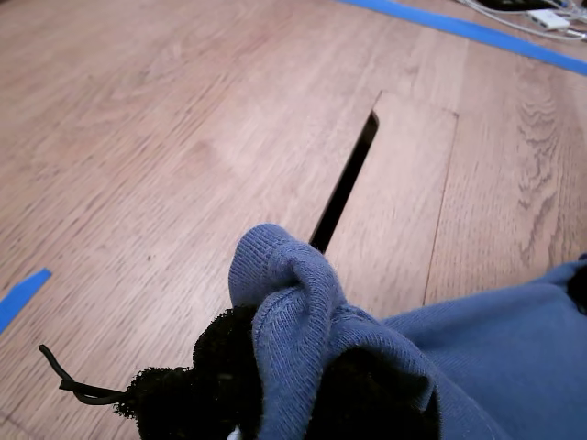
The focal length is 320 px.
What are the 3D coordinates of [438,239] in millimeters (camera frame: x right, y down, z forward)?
(105, 16, 236)

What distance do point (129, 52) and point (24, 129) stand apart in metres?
0.144

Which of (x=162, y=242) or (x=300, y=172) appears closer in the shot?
(x=162, y=242)

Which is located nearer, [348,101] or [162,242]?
[162,242]

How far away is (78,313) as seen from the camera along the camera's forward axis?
180mm

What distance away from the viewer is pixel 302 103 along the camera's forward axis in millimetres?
323

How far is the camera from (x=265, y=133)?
290 millimetres

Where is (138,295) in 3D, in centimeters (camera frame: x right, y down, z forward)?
(-9.3, 4.6, 19.0)

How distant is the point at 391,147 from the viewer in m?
0.294

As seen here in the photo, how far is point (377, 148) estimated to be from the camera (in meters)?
0.292

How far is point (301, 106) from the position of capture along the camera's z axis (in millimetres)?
320

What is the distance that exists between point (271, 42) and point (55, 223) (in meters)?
0.310

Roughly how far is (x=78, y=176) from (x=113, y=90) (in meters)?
0.114

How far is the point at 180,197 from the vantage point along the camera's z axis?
0.237 m

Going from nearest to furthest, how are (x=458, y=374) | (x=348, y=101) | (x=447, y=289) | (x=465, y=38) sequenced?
(x=458, y=374)
(x=447, y=289)
(x=348, y=101)
(x=465, y=38)

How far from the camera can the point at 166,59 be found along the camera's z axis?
1.143ft

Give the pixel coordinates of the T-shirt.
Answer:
(293,293)

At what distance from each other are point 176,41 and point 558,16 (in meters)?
0.584
